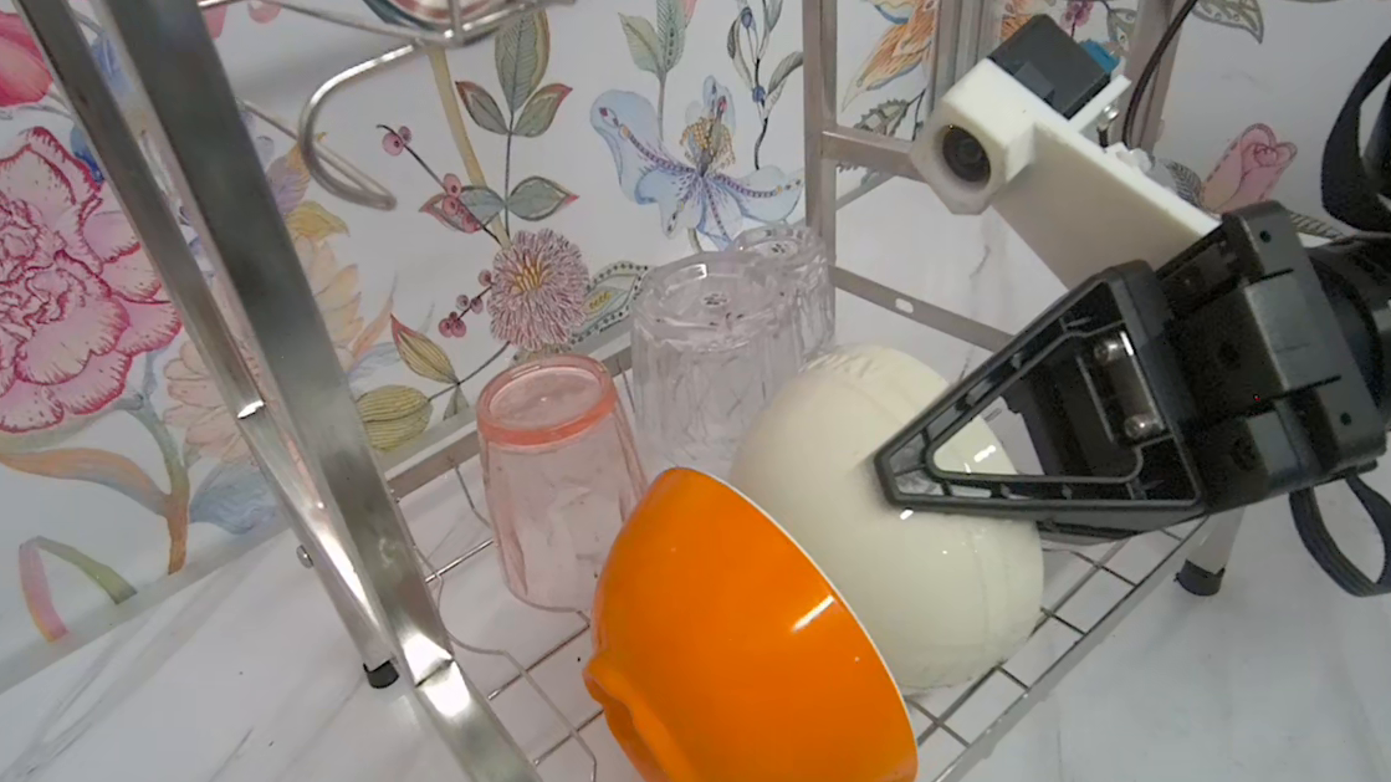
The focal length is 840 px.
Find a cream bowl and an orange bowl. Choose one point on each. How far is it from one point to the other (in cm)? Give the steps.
Cream bowl: at (936, 578), depth ≈ 24.4 cm
Orange bowl: at (737, 678), depth ≈ 22.1 cm
Gap across the image ≈ 6.5 cm
Depth gap = 24.4 − 22.1 = 2.3 cm
Total distance = √(gap across the image² + depth gap²) = √(6.5² + 2.3²) = 6.9 cm
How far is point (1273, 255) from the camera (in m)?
0.205
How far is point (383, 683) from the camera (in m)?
0.406
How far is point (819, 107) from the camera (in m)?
0.426
